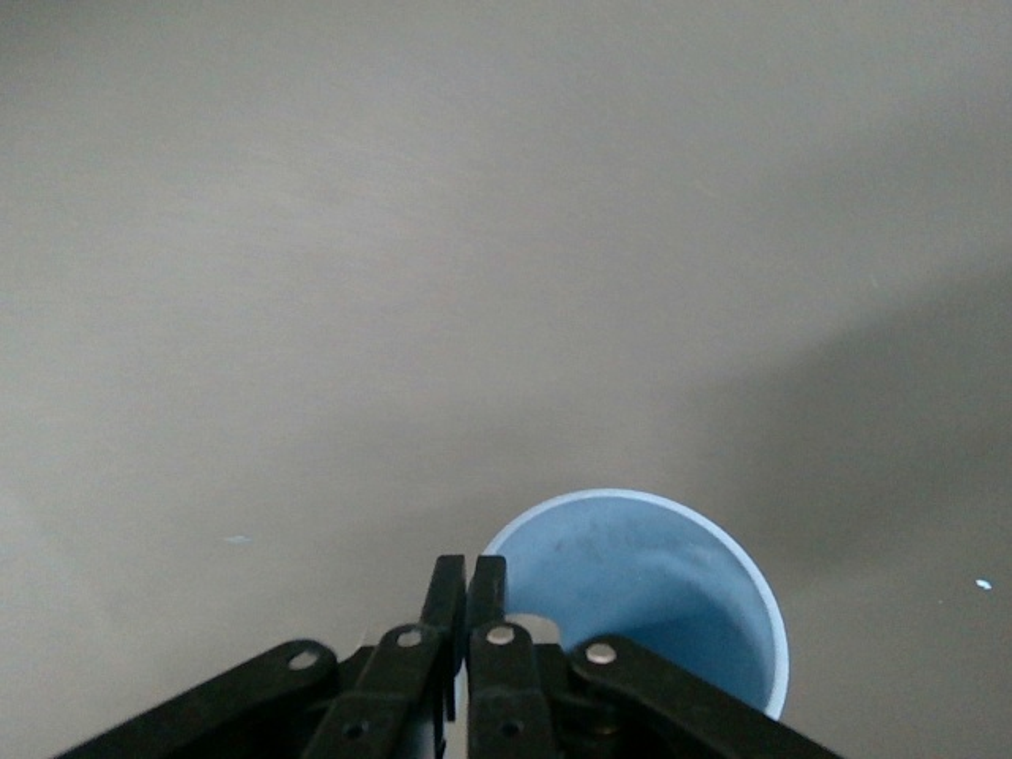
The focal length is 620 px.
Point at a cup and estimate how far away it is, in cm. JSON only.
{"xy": [664, 593], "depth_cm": 17.8}
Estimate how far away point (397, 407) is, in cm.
32.8
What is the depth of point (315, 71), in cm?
28.0
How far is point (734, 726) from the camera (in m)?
0.09
